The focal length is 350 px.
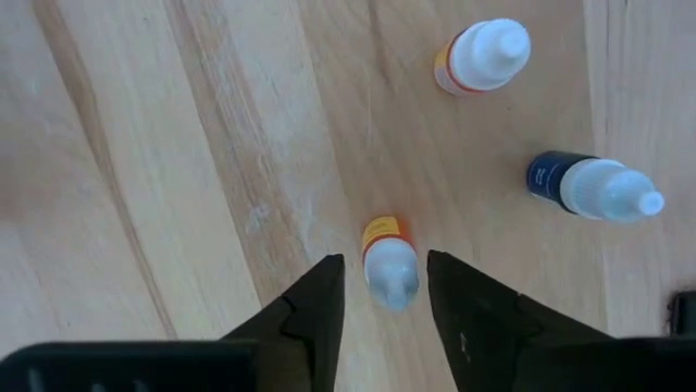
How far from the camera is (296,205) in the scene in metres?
0.133

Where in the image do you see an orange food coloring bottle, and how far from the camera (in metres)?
(387, 253), 0.103 metres

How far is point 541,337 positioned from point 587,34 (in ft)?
0.341

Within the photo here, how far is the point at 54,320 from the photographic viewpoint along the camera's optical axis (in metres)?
0.153

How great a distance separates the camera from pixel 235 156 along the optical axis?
0.130m

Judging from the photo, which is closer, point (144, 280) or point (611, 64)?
point (611, 64)

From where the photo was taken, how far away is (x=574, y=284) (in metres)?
0.135

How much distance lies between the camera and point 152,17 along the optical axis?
0.390 feet

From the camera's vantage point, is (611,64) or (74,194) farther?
(74,194)

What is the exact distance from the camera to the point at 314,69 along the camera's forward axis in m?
0.120

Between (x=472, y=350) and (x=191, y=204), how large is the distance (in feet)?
0.362

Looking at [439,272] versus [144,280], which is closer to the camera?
[439,272]

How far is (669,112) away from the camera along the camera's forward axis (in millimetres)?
117

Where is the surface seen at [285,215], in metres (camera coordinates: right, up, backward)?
(-0.025, -0.006, -0.134)

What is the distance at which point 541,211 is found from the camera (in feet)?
0.422

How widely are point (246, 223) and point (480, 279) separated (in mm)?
89

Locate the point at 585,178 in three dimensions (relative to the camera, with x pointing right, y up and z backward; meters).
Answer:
(0.064, 0.006, -0.094)
